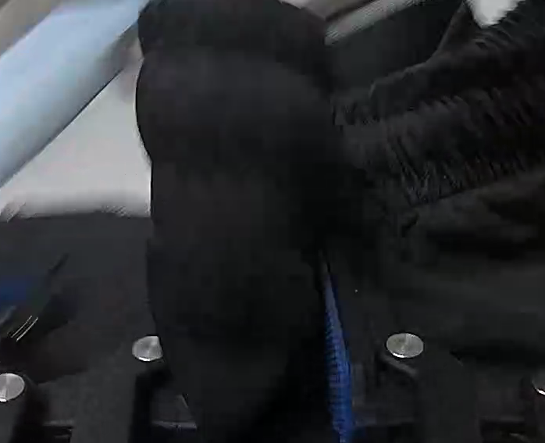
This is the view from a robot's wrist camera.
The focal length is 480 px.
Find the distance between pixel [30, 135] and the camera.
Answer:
78.9 centimeters.
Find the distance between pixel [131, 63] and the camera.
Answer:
75.9 centimeters.
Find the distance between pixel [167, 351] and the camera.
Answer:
8.8 centimeters.
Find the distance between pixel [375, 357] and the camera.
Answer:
8.3 centimeters.
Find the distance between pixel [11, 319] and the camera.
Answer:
23.1 centimeters.
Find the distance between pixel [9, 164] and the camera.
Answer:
76.0 centimeters.
